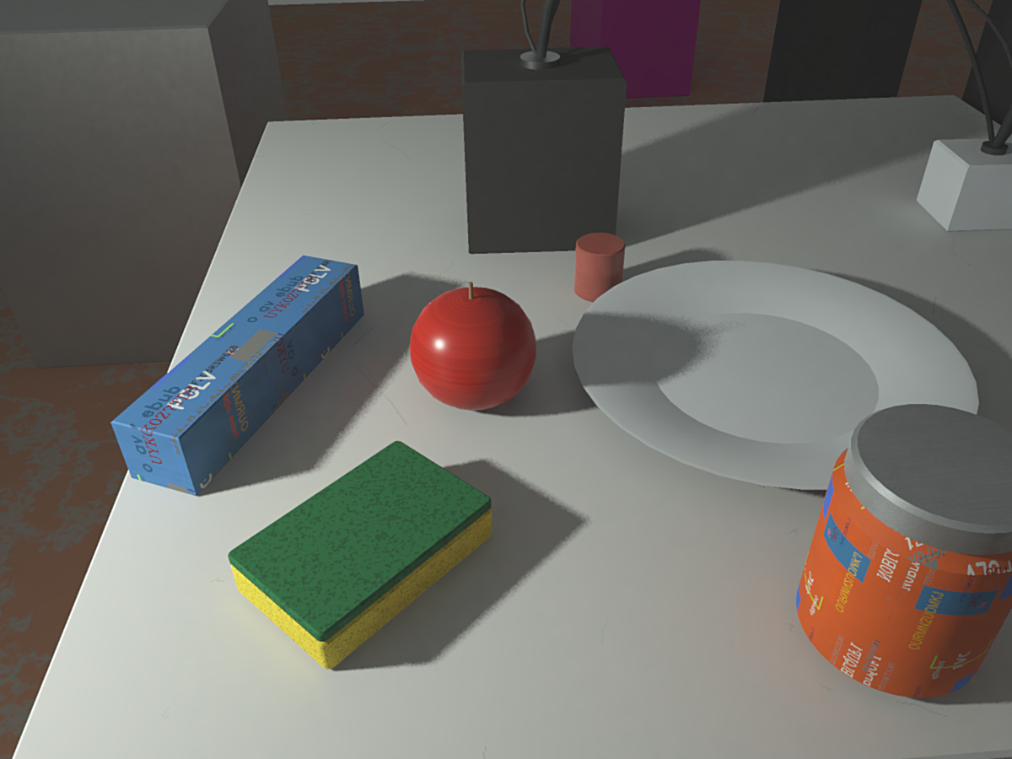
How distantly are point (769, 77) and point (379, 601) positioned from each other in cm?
248.2

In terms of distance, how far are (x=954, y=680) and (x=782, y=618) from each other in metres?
0.072

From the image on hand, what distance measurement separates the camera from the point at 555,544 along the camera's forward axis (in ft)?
1.390

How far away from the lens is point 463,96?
0.591m

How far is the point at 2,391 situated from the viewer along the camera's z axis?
5.845 ft

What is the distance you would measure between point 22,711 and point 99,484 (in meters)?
0.460

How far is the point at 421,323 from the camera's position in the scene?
1.586 feet

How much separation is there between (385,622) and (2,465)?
1505mm

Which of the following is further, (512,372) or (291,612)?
(512,372)

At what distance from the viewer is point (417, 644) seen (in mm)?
377

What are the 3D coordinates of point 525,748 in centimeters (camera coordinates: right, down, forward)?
(0.8, 14.6, 33.8)

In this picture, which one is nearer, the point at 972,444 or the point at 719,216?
the point at 972,444

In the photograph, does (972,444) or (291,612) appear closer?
(972,444)

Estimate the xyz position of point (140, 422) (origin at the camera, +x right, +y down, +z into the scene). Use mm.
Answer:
(-189, 22, 440)

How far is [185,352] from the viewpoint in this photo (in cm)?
56.3

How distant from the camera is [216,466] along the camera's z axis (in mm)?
464

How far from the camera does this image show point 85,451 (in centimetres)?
162.6
